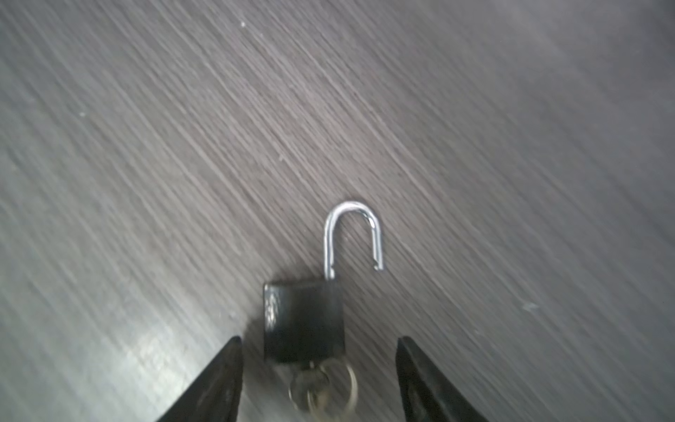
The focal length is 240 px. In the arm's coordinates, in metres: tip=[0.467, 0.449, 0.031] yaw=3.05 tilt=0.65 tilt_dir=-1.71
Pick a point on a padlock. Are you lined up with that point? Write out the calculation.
Padlock: at (303, 321)
Spot straight below the gripper: (319, 347)
Gap right in the image ≈ -0.007 m
Gap up in the image ≈ 0.010 m
Image right, in the arm's axes = (cos(yaw), sin(yaw)) = (cos(3.05), sin(3.05)) = (-0.996, 0.091)
Image up, in the arm's axes = (-sin(yaw), cos(yaw)) = (-0.091, -0.996)
Move = gap right × image right + gap up × image up = -0.007 × (-0.996, 0.091) + 0.010 × (-0.091, -0.996) = (0.006, -0.011) m
New position = tip + move = (0.467, 0.449) + (0.006, -0.011) = (0.473, 0.438) m
Distance to move = √(0.006² + (-0.011)²) = 0.013 m
Lined up (within 0.02 m)? 0.013 < 0.02, so yes
